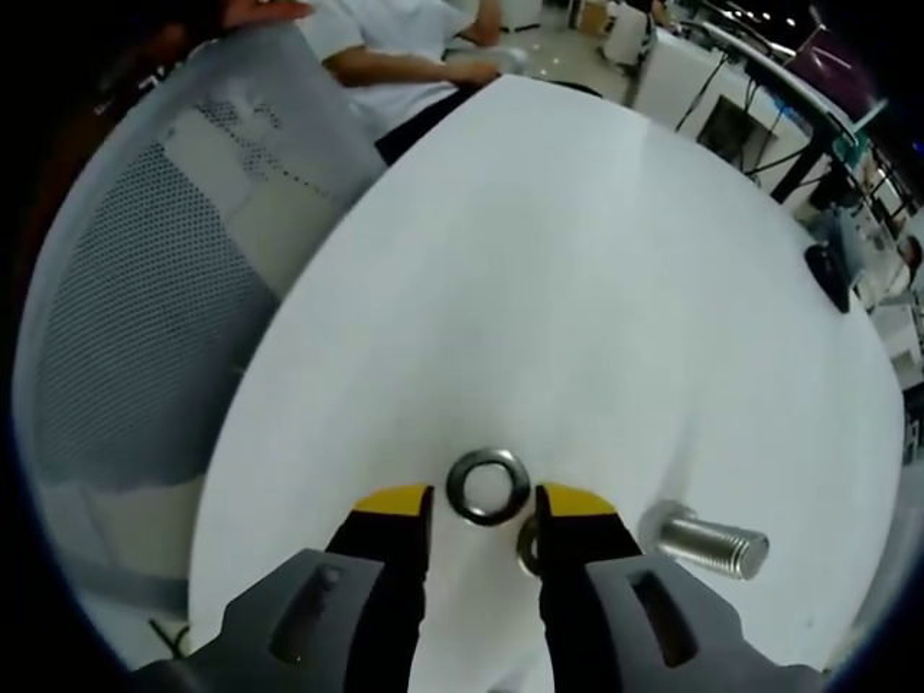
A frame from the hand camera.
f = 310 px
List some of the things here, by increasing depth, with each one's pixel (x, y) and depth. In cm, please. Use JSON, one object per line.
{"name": "metal ring", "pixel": [527, 534], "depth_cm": 11.5}
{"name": "metal ring", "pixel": [521, 490], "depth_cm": 12.2}

